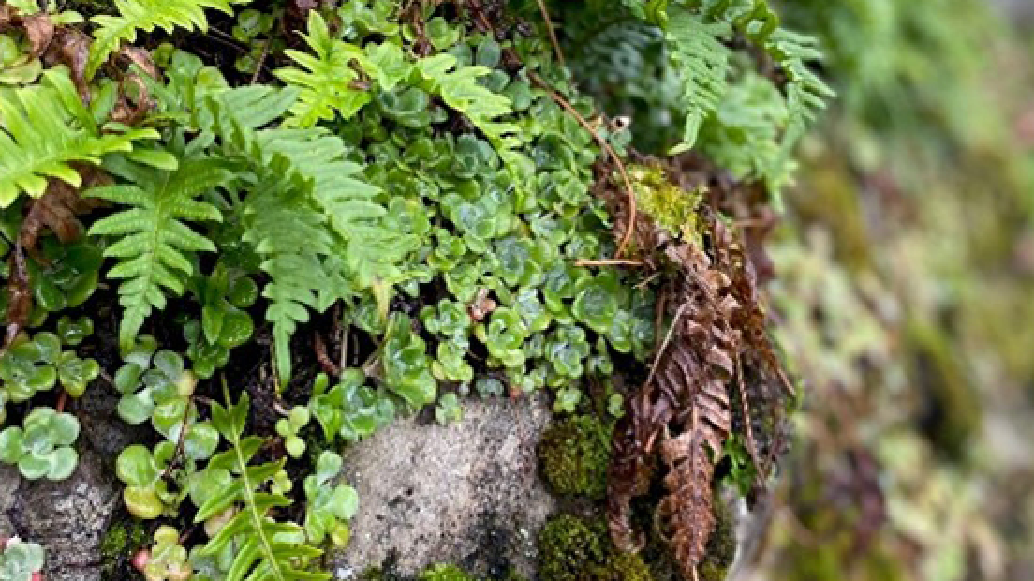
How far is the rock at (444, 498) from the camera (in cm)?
37.1
